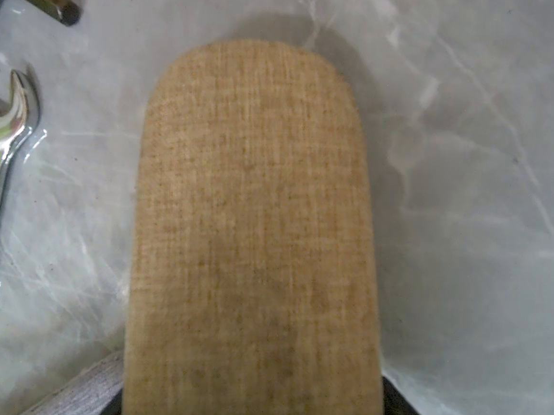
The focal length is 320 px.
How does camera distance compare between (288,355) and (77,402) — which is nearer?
(288,355)

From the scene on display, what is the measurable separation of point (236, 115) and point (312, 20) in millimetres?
47

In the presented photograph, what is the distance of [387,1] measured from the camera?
9.9cm

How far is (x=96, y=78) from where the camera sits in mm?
116

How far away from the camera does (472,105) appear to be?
9.8cm

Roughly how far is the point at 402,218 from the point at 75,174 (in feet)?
0.39

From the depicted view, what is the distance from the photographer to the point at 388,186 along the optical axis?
0.10 m

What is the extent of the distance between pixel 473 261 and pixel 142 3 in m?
0.14

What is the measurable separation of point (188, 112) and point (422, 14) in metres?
0.07

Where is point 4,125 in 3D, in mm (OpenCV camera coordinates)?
(-106, -30, 119)

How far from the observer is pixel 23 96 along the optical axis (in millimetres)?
118

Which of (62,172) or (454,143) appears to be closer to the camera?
(454,143)

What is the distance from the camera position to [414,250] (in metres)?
0.10

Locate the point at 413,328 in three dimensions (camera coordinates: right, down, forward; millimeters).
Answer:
(43, 36, 105)

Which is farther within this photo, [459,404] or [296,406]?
[459,404]

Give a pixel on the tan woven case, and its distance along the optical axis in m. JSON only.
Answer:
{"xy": [251, 248], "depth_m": 0.071}

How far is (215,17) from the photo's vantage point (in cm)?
10.7

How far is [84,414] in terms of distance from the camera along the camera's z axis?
3.78 inches
